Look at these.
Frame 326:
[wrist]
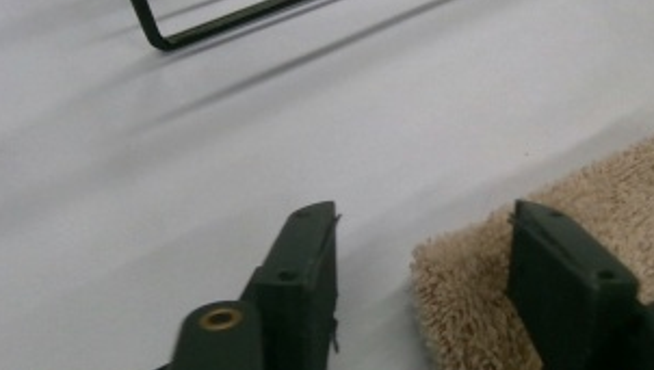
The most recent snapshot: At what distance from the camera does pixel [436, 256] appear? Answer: approximately 0.099 m
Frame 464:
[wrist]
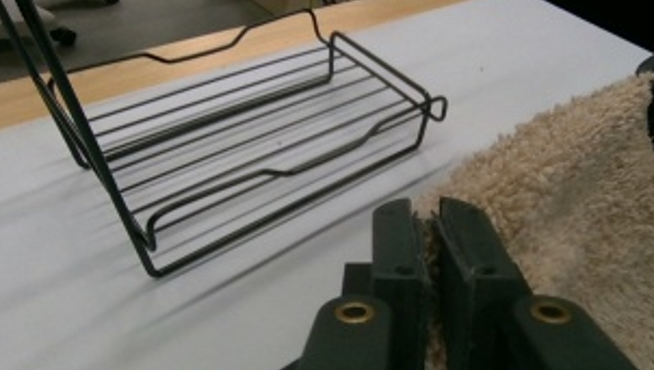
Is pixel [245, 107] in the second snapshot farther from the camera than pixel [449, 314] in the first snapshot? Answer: yes
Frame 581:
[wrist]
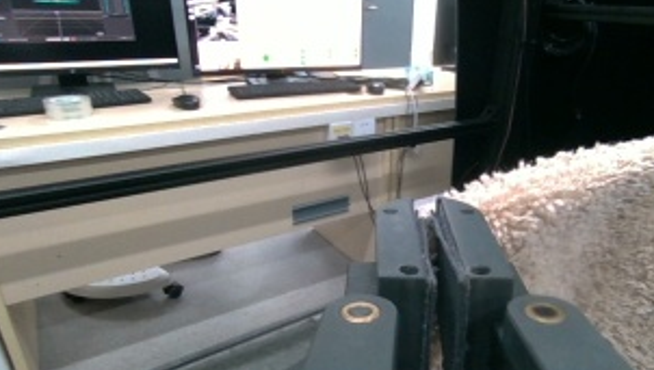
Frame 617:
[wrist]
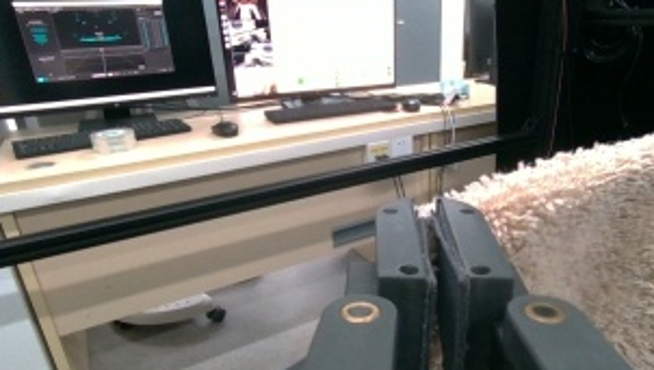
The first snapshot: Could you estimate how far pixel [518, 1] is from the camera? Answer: approximately 0.185 m
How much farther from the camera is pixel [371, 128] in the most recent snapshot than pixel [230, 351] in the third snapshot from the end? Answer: 1.181 m
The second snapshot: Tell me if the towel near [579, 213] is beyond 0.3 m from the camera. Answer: no
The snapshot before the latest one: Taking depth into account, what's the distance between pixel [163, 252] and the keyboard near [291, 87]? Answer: approximately 0.644 m
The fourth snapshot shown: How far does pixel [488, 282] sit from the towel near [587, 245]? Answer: approximately 0.088 m
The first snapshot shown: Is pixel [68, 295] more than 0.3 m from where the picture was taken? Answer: no
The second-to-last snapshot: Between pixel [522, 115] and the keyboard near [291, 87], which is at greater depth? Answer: the keyboard near [291, 87]
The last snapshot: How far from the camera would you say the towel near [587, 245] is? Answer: approximately 0.141 m
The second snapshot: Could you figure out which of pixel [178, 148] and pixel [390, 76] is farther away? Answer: pixel [390, 76]
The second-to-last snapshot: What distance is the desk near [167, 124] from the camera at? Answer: approximately 1.235 m
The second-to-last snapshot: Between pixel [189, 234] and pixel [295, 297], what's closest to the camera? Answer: pixel [189, 234]
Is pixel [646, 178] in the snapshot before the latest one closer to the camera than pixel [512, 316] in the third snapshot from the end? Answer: no
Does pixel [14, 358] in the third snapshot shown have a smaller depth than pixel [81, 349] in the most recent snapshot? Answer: yes
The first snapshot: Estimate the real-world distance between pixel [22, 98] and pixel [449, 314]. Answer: approximately 0.135 m
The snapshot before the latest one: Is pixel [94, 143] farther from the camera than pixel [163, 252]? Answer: no
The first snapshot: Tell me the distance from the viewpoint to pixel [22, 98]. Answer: approximately 0.147 m
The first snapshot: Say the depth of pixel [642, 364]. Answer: approximately 0.059 m
